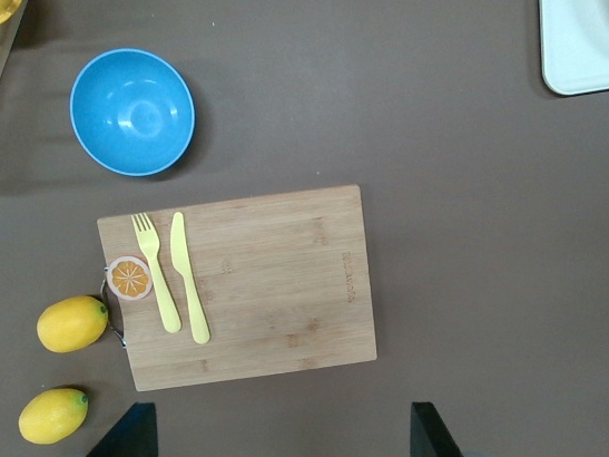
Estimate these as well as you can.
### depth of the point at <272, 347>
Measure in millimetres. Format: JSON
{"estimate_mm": 570}

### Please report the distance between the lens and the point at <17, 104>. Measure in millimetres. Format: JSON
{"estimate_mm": 528}

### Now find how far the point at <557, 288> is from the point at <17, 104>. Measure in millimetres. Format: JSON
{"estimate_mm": 733}

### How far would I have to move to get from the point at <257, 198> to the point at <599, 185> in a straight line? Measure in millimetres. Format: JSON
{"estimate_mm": 449}

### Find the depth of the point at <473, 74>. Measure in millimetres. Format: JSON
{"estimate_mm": 537}

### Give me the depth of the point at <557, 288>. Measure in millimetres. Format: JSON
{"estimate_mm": 581}

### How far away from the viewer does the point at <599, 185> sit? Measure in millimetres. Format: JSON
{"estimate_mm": 562}

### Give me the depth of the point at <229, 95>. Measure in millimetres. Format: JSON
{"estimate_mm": 533}

